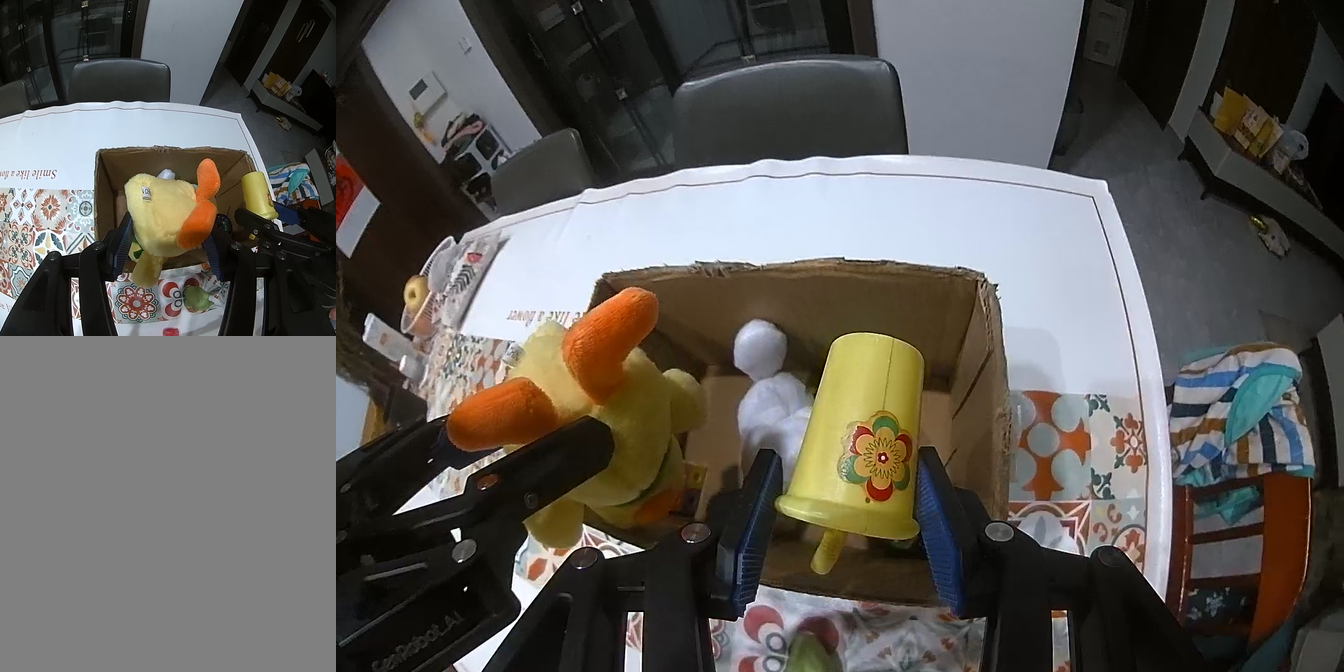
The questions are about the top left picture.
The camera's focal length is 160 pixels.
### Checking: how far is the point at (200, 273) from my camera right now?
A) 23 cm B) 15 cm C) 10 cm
A) 23 cm

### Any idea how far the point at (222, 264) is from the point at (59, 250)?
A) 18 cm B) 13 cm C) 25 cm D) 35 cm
C) 25 cm

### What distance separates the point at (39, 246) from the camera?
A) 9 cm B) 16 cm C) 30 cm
B) 16 cm

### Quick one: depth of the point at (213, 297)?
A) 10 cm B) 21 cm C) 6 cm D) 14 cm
B) 21 cm

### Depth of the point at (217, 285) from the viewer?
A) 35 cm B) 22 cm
B) 22 cm

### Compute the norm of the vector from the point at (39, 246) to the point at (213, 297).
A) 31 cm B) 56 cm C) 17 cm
A) 31 cm

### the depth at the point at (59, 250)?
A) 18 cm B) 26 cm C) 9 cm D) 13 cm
A) 18 cm

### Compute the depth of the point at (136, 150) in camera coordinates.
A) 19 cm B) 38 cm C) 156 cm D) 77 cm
A) 19 cm

